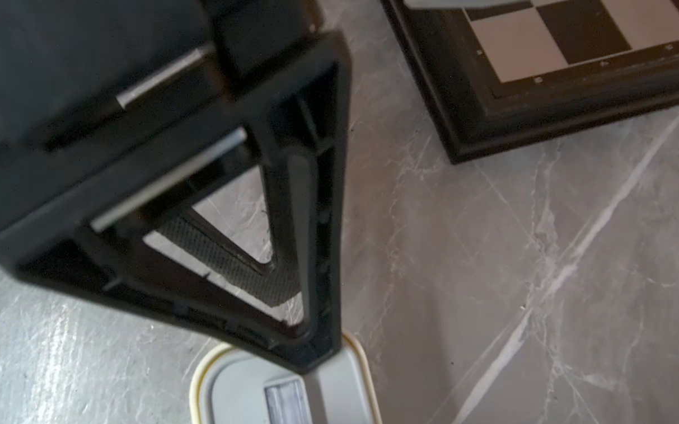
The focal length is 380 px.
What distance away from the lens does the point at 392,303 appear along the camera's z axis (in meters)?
0.182

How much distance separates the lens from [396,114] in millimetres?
227

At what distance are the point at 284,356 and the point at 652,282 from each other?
7.85 inches

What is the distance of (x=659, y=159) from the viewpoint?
0.234 metres

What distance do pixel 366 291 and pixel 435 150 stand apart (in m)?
0.087

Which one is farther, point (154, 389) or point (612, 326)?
point (612, 326)

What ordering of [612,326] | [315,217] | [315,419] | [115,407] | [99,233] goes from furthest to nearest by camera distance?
[612,326] → [115,407] → [315,419] → [315,217] → [99,233]

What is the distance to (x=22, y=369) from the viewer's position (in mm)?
149

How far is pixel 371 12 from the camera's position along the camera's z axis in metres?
0.257

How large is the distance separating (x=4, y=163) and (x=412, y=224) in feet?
0.568

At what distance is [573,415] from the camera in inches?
6.77

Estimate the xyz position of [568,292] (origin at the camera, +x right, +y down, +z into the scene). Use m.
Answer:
(0.112, 0.039, 0.195)

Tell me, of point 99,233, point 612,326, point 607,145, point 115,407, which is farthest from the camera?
point 607,145

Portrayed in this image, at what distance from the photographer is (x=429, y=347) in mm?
176

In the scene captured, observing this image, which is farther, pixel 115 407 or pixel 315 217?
pixel 115 407

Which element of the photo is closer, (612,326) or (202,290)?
(202,290)

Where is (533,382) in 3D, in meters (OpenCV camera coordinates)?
(0.088, 0.074, 0.176)

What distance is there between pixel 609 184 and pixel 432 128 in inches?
3.92

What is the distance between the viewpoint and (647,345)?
18.9 cm

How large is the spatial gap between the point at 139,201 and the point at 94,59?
0.89 inches

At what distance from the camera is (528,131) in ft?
0.734

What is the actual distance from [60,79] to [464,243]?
0.187 metres

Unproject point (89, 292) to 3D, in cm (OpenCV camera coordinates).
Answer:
(-4.6, 1.4, 6.4)
